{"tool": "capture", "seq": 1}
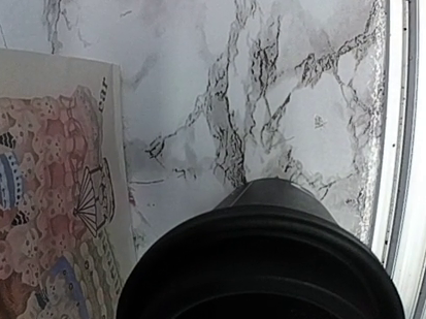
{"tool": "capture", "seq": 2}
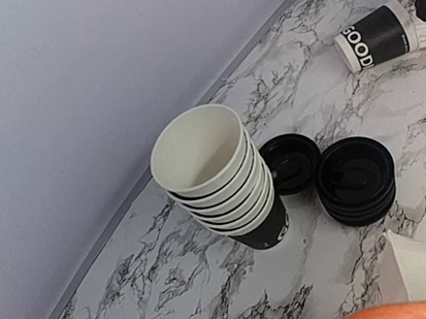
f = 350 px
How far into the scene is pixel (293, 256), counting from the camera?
40.0 centimetres.

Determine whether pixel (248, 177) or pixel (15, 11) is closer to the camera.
Pixel (248, 177).

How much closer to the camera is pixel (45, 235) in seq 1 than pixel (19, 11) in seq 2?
24.1 centimetres.

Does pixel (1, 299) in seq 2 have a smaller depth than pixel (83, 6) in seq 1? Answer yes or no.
No.

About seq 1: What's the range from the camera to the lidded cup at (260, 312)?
7.4 centimetres.

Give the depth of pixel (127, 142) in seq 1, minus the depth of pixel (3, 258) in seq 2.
-25.3 centimetres.

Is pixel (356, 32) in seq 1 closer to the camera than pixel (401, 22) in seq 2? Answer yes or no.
Yes.

